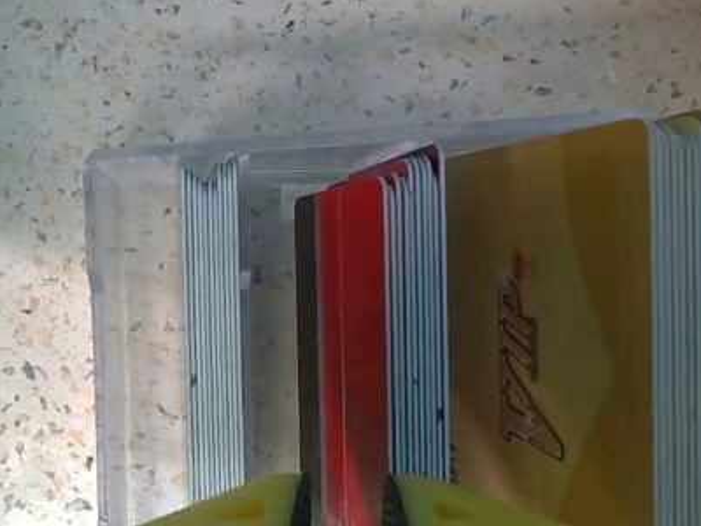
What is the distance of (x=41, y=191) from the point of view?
0.181 m

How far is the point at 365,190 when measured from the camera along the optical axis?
0.366ft

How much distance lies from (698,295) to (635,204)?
0.047 feet

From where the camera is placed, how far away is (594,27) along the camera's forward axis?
165 millimetres

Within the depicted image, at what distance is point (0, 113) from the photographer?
0.596ft

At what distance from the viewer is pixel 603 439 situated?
0.326 feet

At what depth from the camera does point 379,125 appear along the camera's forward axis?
17.1 centimetres

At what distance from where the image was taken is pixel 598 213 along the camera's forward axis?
0.099 meters

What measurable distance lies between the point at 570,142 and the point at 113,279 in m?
0.124

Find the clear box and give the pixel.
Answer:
(134, 355)

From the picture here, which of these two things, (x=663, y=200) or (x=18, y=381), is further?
(x=18, y=381)

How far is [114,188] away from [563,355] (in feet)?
0.407

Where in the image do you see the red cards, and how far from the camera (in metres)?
[353,302], 0.118 metres

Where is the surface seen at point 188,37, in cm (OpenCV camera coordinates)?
(-4.2, -5.8, 17.6)

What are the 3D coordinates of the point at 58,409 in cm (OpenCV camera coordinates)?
(-7.8, 3.9, 18.3)

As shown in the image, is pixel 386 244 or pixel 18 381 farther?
pixel 18 381

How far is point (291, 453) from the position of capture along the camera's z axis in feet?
0.571

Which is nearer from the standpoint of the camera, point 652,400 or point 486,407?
point 652,400

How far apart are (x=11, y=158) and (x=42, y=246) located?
25mm
